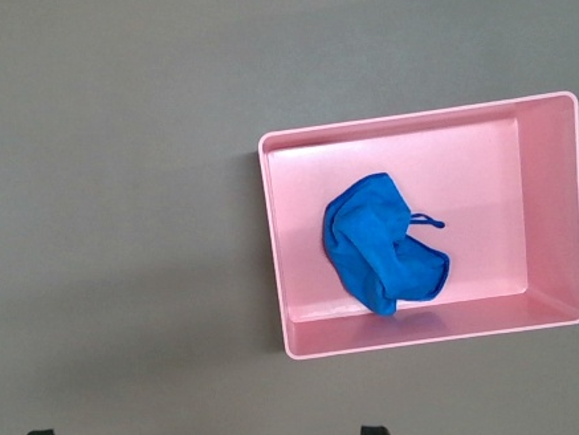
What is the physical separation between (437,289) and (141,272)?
363mm

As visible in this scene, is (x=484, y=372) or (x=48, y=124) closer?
(x=48, y=124)

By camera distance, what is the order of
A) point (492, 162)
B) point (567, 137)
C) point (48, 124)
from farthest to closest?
point (492, 162) → point (48, 124) → point (567, 137)

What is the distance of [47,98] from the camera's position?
0.599 m

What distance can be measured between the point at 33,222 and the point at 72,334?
151 mm

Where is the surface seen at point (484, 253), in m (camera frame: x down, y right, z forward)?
(0.046, 0.238, 0.651)

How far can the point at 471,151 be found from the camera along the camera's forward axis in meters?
0.639

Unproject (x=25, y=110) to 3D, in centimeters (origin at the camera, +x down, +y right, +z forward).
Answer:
(-12.9, -31.8, 59.9)

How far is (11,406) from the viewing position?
629 mm

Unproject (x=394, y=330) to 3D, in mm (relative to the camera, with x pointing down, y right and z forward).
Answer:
(130, 119, 591)

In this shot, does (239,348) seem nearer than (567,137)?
No

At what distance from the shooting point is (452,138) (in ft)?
2.087

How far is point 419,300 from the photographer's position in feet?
2.059

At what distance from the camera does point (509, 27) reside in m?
0.629

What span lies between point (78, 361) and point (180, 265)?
0.185 metres

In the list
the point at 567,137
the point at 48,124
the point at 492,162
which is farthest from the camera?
the point at 492,162

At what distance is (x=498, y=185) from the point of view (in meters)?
0.644

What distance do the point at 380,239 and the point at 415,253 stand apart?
0.069 metres

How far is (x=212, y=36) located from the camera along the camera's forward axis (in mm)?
607

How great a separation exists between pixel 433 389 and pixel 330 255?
226 mm

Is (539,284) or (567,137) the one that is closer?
(567,137)

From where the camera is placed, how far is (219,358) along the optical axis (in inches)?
25.26

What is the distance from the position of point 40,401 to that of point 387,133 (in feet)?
1.822
